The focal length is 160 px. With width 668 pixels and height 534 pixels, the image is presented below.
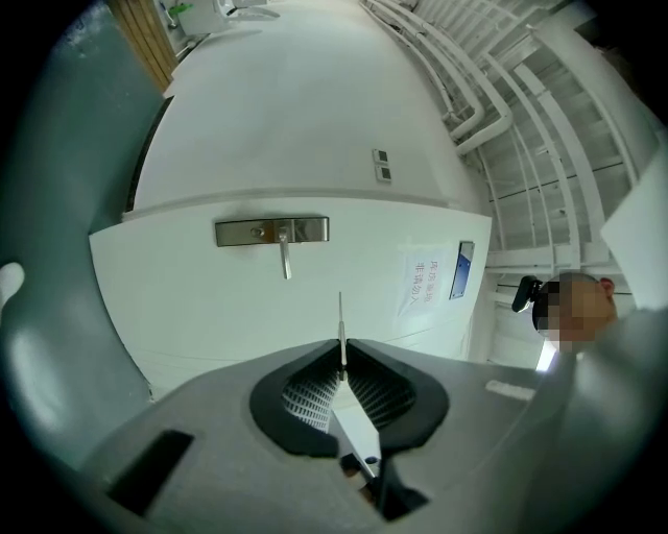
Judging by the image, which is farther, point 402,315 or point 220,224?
point 402,315

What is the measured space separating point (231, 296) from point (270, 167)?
22.83 inches

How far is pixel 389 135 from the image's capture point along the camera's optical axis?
756 millimetres

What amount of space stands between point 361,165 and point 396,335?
831mm

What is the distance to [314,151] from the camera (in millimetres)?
668

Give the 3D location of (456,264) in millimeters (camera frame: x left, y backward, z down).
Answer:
(-550, -610, -4)

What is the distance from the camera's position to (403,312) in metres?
0.604

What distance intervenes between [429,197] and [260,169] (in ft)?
3.002

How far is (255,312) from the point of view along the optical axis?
0.475m

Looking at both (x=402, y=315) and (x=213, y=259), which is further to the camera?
(x=402, y=315)

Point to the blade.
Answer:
(341, 333)

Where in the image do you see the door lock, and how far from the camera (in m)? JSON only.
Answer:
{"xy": [272, 233], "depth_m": 0.422}

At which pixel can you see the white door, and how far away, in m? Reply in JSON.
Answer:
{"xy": [314, 304], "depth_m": 0.510}

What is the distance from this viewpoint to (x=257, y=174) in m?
0.611

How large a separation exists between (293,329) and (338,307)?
175 millimetres

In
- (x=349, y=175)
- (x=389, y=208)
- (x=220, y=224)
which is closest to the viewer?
(x=220, y=224)

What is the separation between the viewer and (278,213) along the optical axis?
16.40 inches

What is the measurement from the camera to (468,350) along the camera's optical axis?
2.909ft

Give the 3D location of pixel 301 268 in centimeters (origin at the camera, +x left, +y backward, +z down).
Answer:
(10.4, -47.2, 1.0)

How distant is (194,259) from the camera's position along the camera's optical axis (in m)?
0.391
